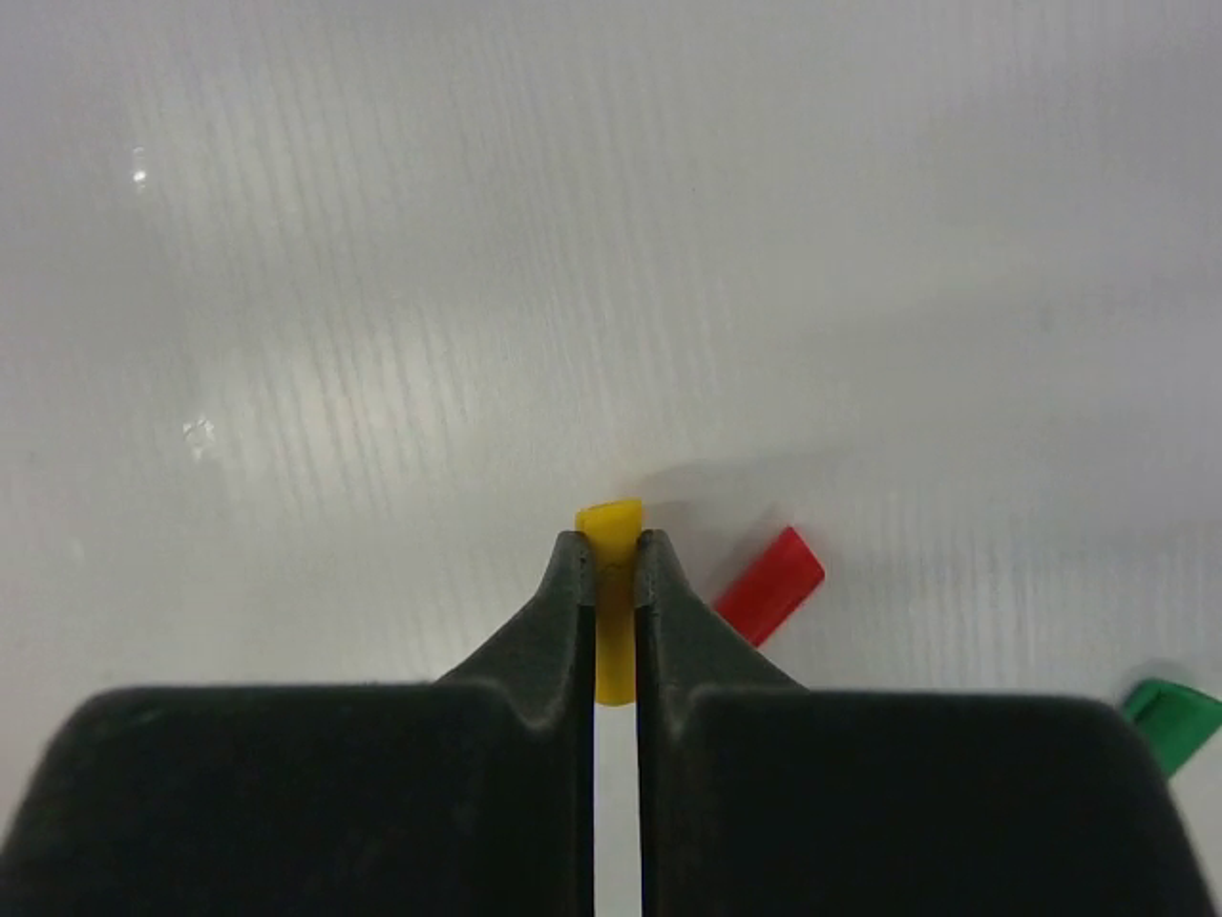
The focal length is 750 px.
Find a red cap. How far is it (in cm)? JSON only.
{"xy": [783, 577], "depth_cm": 15.6}
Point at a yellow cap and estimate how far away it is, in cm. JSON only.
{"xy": [613, 524], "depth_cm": 14.1}
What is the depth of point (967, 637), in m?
0.162
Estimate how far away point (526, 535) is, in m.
0.167
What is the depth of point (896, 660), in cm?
16.5
